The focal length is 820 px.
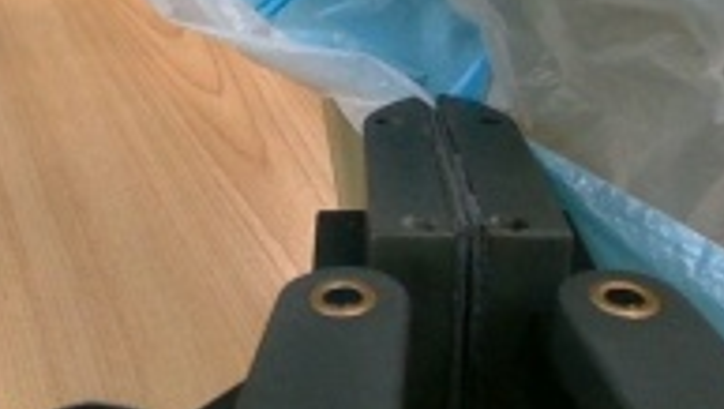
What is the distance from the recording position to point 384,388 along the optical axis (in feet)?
0.20

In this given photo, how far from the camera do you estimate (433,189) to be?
89 mm

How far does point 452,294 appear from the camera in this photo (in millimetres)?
82

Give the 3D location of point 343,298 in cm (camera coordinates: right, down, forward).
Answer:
(-0.2, 0.8, 7.3)

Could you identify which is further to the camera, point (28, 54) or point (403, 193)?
point (28, 54)

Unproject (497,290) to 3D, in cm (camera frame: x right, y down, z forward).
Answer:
(1.3, 0.8, 8.1)

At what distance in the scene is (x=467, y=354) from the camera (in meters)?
0.08

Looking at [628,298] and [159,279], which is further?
[159,279]

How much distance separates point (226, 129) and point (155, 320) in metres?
0.08

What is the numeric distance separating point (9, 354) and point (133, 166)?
0.07 metres

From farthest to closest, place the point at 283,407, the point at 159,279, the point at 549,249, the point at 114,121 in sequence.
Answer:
1. the point at 114,121
2. the point at 159,279
3. the point at 549,249
4. the point at 283,407

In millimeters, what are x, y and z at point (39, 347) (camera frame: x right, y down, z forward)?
(-88, 38, 227)

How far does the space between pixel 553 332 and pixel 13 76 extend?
0.909 ft

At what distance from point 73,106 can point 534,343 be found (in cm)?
24.6

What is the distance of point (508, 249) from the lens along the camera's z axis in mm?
80

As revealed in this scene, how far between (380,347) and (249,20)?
9.3 cm

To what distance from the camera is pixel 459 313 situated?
0.08 meters

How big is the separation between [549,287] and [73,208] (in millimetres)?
209

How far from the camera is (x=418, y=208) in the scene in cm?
8.5

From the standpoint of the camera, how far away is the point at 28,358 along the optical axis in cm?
22.5

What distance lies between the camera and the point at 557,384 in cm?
7.7

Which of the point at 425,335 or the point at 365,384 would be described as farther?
the point at 425,335

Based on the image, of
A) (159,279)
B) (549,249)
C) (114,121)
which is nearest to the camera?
(549,249)
